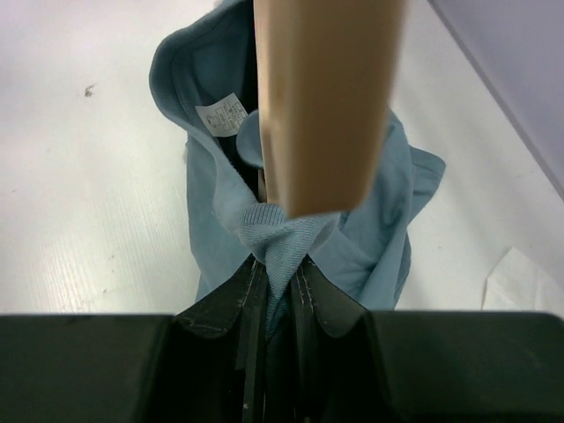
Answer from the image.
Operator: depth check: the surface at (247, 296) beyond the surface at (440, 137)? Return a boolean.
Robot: false
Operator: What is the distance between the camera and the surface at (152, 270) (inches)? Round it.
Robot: It's about 14 inches away.
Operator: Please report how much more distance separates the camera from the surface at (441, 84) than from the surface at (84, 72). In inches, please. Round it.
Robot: Around 4 inches, I think.
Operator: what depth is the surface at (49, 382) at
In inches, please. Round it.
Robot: About 1 inch.
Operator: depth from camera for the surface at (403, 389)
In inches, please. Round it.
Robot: Roughly 1 inch from the viewpoint.
